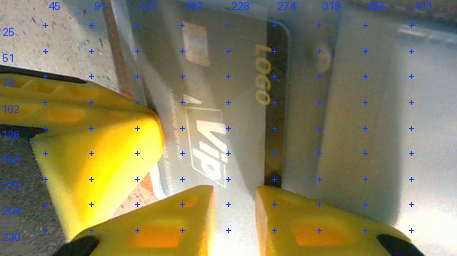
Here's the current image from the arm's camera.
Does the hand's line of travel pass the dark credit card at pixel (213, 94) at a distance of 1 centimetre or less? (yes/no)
No
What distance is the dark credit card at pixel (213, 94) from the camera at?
8.9 centimetres
